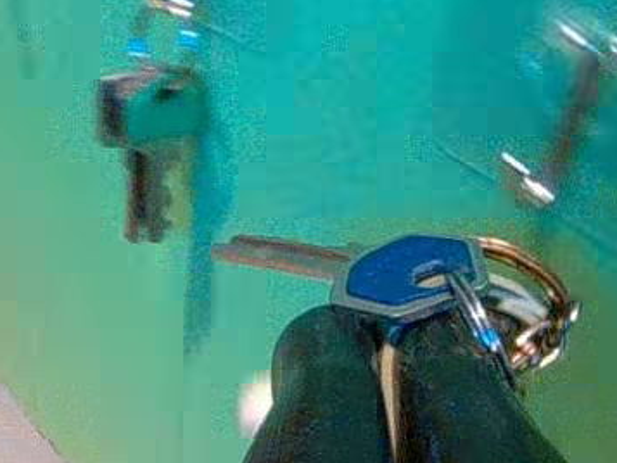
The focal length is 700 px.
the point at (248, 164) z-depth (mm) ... 149
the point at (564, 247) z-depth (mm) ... 99
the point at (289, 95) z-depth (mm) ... 132
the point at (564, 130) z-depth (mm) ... 95
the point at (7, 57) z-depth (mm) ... 212
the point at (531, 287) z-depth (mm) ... 100
